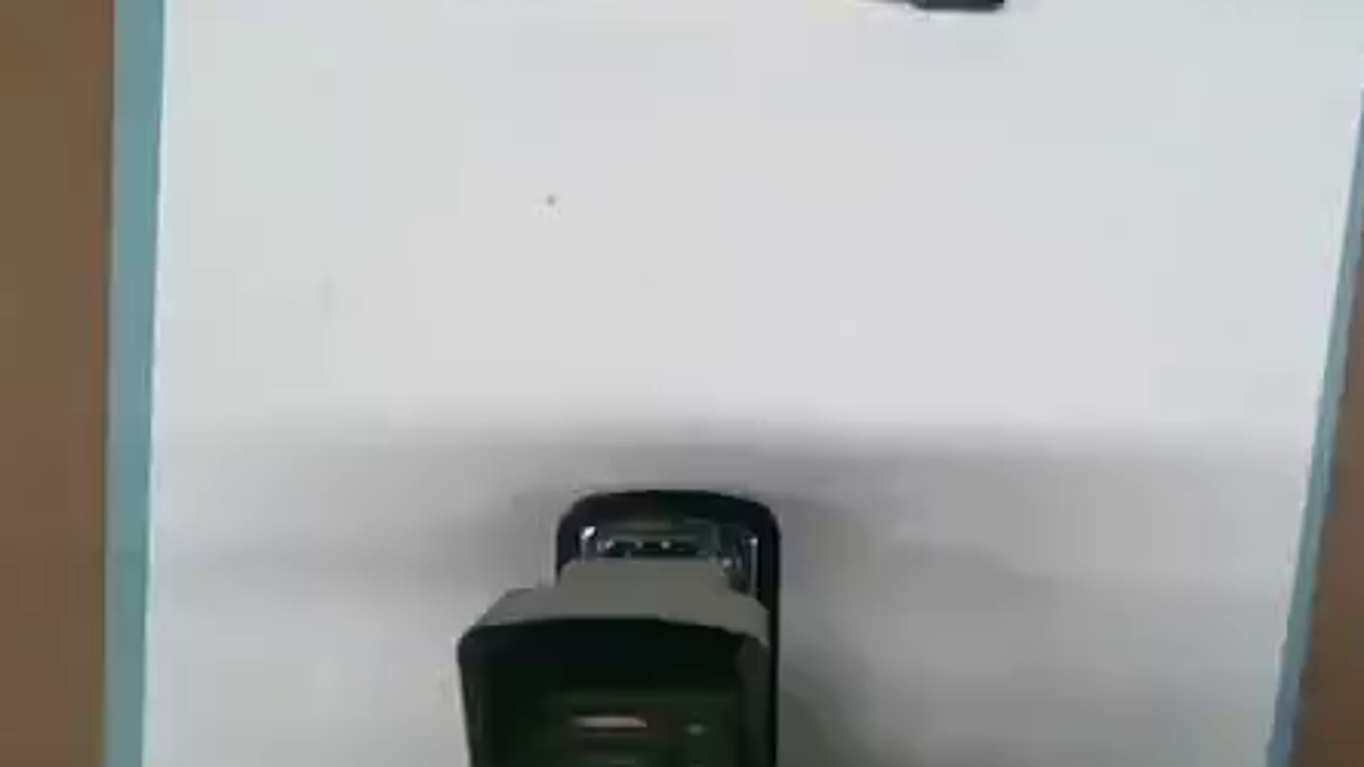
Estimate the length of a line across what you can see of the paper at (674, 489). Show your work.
Real size ≈ 21.2 cm
Endpoints: (148, 470), (1308, 514)
Apparent size = √((1308 − 148)² + (514 − 470)²) = 1161 px
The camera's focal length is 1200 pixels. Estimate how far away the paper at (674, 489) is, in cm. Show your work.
Depth = focal length × real size ÷ apparent size = 1200 × 21.2 ÷ 1161 = 21.9 cm
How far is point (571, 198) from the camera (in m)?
0.211
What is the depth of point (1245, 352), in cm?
20.7
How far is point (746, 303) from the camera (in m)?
0.211
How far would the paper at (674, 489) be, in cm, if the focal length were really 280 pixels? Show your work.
Depth = focal length × real size ÷ apparent size = 280 × 21.2 ÷ 1161 = 5.1 cm
